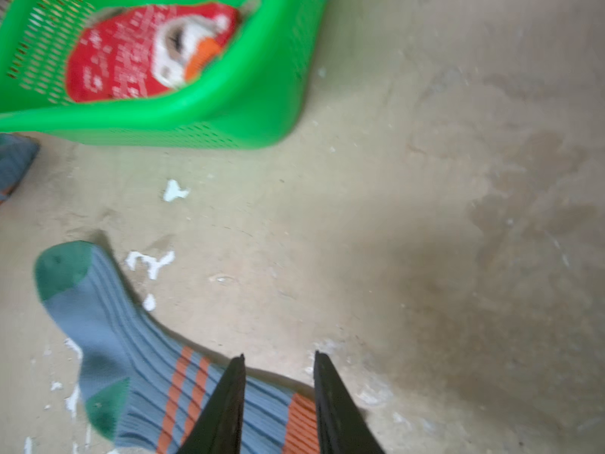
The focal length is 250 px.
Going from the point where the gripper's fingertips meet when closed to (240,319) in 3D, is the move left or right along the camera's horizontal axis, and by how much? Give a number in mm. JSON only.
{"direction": "left", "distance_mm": 36}

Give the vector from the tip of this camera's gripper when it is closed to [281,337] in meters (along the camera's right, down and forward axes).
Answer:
(-0.005, 0.017, 0.072)

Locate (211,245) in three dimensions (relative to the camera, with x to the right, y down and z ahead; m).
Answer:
(-0.075, 0.014, 0.202)

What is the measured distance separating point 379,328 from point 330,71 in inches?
6.93

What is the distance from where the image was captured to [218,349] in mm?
180

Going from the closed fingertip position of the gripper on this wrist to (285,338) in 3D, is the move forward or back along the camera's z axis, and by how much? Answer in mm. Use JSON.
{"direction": "forward", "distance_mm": 71}

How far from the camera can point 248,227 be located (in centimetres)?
19.4

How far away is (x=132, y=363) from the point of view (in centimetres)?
19.5

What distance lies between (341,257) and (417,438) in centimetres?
9.2

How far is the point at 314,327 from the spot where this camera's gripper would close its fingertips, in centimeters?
6.9

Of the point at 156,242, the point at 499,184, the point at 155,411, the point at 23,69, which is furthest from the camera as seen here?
the point at 23,69

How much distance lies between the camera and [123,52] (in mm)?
201

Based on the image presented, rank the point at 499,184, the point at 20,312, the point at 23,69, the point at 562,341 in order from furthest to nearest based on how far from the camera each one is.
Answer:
the point at 20,312
the point at 23,69
the point at 499,184
the point at 562,341

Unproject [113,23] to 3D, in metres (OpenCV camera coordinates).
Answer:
(-0.188, -0.189, 0.233)

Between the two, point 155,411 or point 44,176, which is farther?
point 44,176

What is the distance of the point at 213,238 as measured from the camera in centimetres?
20.3

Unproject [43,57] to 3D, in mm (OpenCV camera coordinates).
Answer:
(-303, -184, 266)

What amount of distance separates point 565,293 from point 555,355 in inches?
1.04

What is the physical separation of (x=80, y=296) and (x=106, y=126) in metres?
0.191

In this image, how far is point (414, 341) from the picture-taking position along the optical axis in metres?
0.143

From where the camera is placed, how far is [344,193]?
0.175 meters

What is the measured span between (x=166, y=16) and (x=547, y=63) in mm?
257

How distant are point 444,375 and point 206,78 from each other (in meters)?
0.172

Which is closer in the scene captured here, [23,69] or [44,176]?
[23,69]

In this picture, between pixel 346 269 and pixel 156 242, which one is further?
pixel 156 242

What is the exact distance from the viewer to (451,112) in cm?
16.5

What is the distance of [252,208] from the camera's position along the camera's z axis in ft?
0.646
